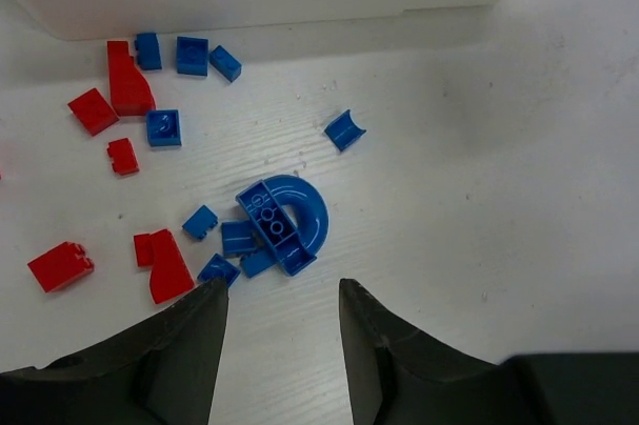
How deep is the blue curved lego @ (342, 130) relative to the fingertips, in the gripper's pointing direction?
(A) 44.6 cm
(B) 27.9 cm
(C) 11.0 cm
(D) 17.5 cm
-> C
how much left or right till im lined up with the blue curved lego @ (342, 130)
(A) left by 2.7 cm
(B) right by 2.7 cm
-> B
